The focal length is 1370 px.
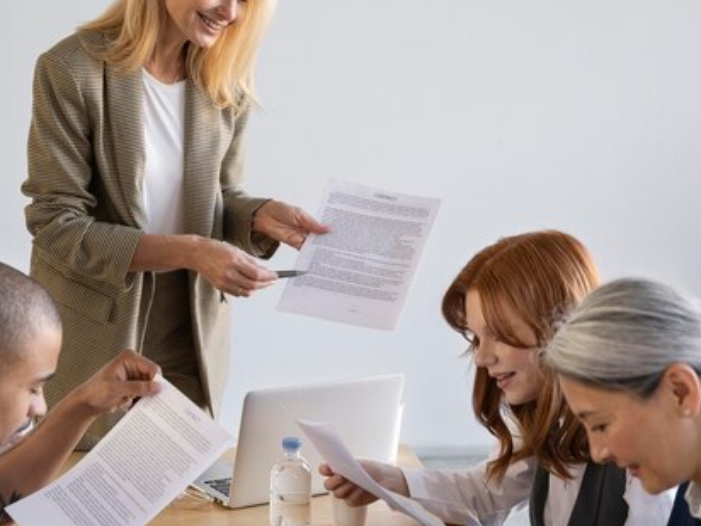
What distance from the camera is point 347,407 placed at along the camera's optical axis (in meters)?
2.43

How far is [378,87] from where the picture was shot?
469 cm

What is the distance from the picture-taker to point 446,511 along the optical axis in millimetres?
2435

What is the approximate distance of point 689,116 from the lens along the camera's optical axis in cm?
495

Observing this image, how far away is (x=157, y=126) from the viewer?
2735 millimetres

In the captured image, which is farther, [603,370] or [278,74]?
[278,74]

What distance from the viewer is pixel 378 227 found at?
2570 mm

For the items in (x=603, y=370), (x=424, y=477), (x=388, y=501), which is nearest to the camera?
(x=603, y=370)

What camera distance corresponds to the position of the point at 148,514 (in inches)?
79.9

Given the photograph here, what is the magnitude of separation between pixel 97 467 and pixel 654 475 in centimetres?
85

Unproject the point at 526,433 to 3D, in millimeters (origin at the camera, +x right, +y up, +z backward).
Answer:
(292, -283, -2309)

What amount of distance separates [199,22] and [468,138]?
2288 millimetres

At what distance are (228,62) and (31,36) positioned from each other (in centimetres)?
169

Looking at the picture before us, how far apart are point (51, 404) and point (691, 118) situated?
2951mm

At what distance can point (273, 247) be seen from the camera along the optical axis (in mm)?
2866

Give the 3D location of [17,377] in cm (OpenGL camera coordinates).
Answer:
(-45, -15, -184)

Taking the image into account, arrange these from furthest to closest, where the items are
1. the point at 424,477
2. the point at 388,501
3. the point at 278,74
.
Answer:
the point at 278,74
the point at 424,477
the point at 388,501

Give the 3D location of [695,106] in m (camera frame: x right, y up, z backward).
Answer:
(1.22, 0.56, -4.95)

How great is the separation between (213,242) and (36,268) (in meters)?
0.46

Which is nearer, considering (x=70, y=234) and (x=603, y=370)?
(x=603, y=370)

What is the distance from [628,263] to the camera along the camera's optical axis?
16.5ft

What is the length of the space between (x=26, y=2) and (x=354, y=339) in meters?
1.61

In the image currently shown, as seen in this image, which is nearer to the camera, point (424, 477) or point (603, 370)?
point (603, 370)
